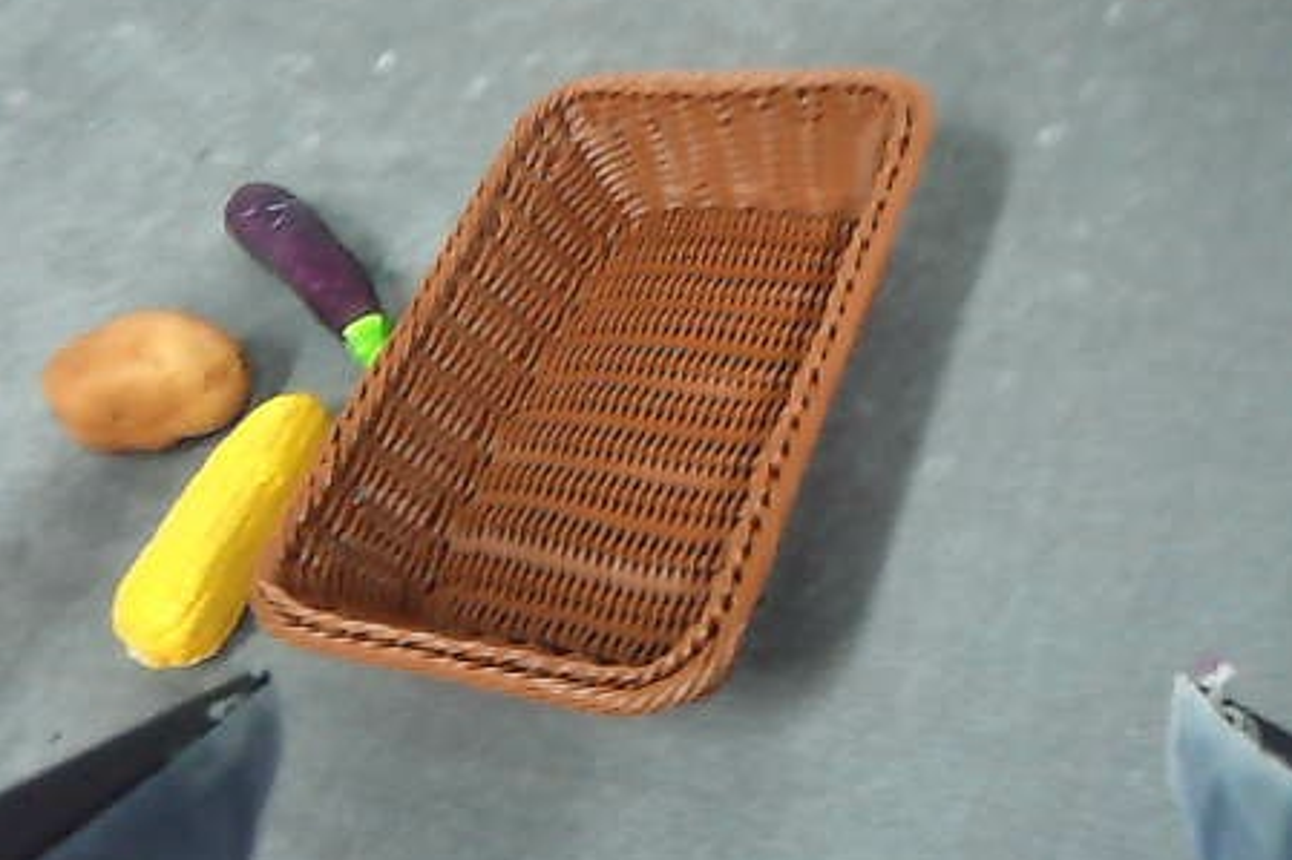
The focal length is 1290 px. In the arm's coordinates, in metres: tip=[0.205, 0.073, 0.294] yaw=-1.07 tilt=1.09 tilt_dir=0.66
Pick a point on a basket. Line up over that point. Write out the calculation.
Basket: pixel (620, 375)
Where the gripper would land: below the image
Gap right in the image ~ -0.133 m
Gap up in the image ~ 0.320 m
Image right, in the arm's axes = (cos(yaw), sin(yaw)) = (cos(-1.07), sin(-1.07)) = (0.480, -0.877)
Image up, in the arm's axes = (-sin(yaw), cos(yaw)) = (0.877, 0.480)
Move = gap right * image right + gap up * image up = -0.133 * (0.480, -0.877) + 0.320 * (0.877, 0.480) = (0.217, 0.270) m
New position = tip + move = (0.205, 0.073) + (0.217, 0.270) = (0.422, 0.343) m
Length of the move = sqrt(0.217**2 + 0.270**2) = 0.346 m
Lined up before the move (within 0.02 m)? 0.346 >= 0.02, so no
